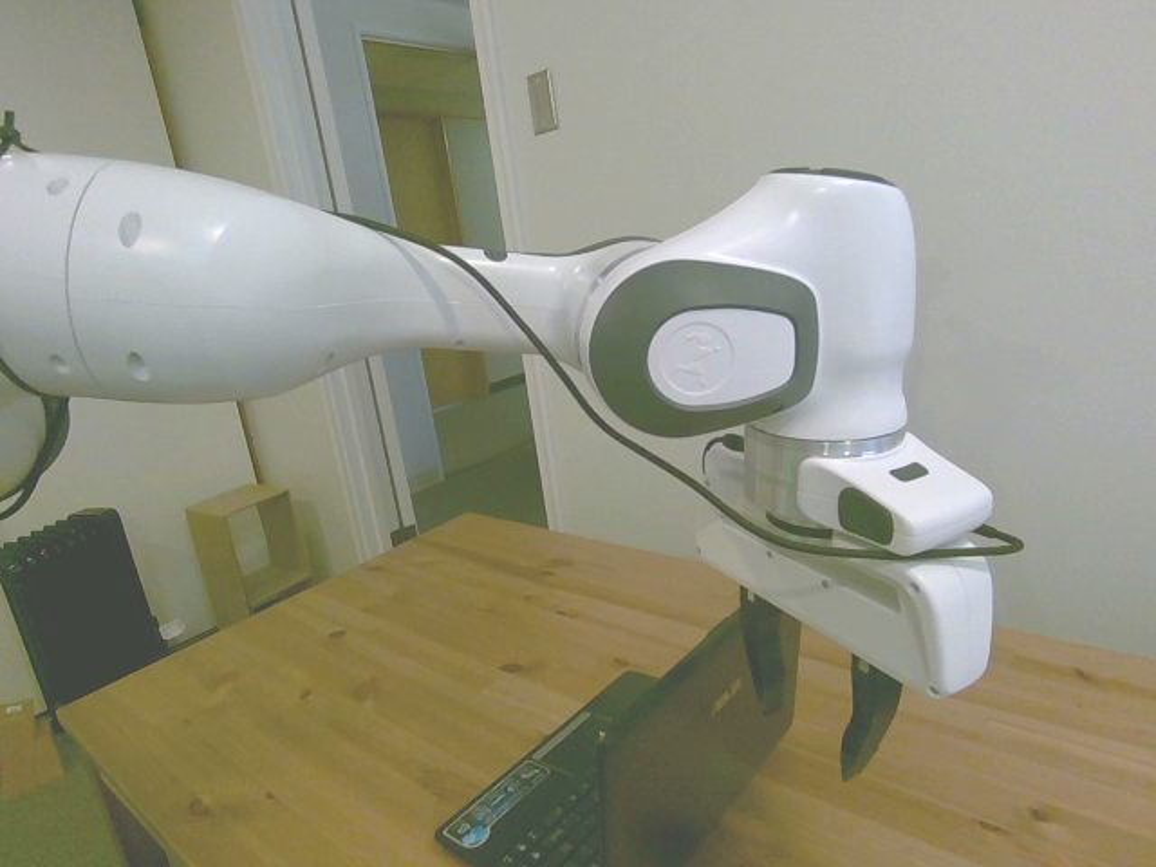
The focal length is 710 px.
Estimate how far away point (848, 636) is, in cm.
38.6
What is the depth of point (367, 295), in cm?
37.5
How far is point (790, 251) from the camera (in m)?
0.330
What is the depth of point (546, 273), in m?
0.430
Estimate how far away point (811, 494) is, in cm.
36.1
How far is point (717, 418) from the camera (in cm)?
33.2
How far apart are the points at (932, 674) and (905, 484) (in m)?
0.092
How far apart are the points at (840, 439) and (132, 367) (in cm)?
32.5
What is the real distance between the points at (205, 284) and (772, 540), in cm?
33.0
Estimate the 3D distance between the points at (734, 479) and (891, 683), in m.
0.143
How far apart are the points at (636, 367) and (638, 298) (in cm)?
3.1
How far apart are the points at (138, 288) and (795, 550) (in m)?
0.353
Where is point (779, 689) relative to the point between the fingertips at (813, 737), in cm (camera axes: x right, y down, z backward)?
-1.4, -2.1, -2.9
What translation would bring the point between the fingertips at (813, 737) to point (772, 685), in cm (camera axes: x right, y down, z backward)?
-2.0, -2.5, -2.5
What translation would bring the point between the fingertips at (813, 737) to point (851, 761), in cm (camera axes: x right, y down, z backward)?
0.8, -0.5, 4.3
